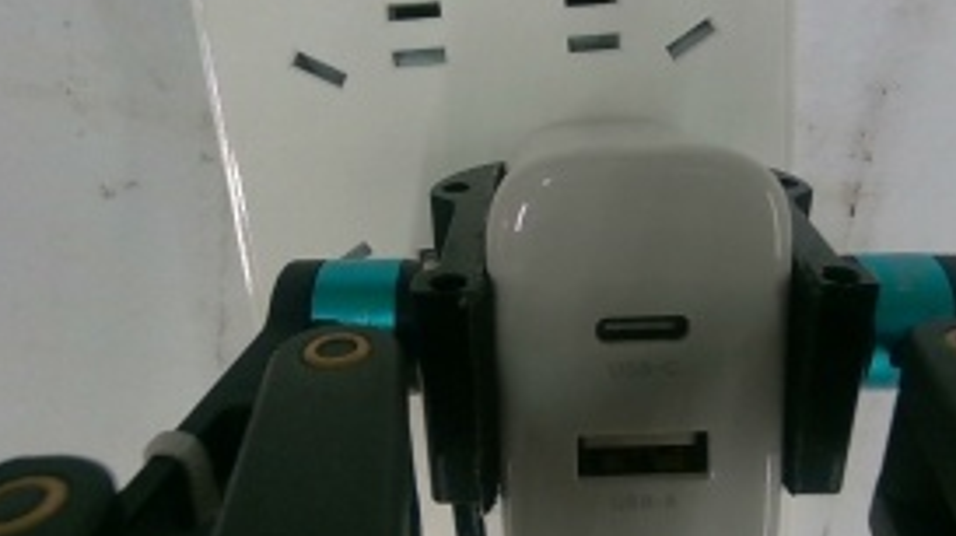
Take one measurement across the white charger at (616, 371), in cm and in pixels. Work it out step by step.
Real size ≈ 3.2 cm
Endpoints: (499, 371), (782, 371)
Size in the image = 782 − 499 = 283 px
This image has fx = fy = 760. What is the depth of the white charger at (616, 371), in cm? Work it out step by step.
Depth = focal length × real size ÷ size in the image = 760 × 3.2 ÷ 283 = 8.6 cm
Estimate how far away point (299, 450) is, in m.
0.061
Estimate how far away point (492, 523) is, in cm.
13.0
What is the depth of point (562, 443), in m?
0.087
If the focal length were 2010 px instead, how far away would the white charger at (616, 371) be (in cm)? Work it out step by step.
Depth = focal length × real size ÷ size in the image = 2010 × 3.2 ÷ 283 = 22.7 cm
